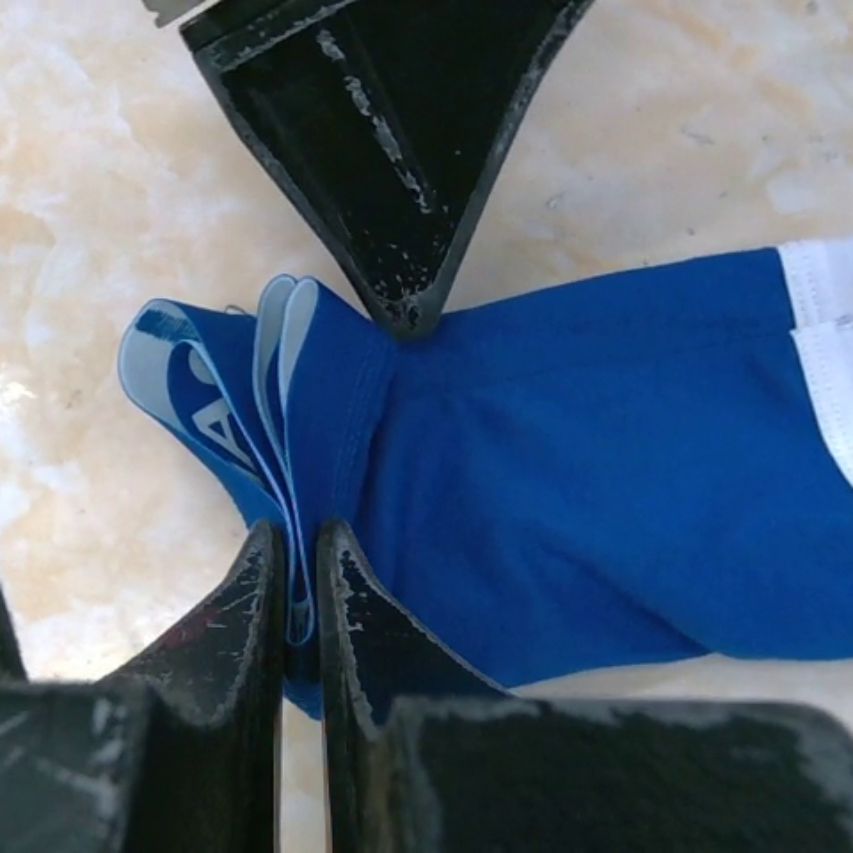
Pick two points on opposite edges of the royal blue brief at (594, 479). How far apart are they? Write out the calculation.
Real size ≈ 9.5 cm
Edge pixels: (577, 283), (611, 665)
Apparent size = √((611 - 577)² + (665 - 283)²) = 384 px
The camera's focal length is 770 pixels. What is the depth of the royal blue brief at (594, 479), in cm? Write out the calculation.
Distance from the camera = focal length × real size / apparent size = 770 × 9.5 / 384 = 19.0 cm
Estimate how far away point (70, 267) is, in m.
0.213
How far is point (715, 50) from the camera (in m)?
0.241
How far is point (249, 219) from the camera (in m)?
0.219
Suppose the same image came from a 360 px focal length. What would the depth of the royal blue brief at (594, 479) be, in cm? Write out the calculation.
Distance from the camera = focal length × real size / apparent size = 360 × 9.5 / 384 = 8.9 cm
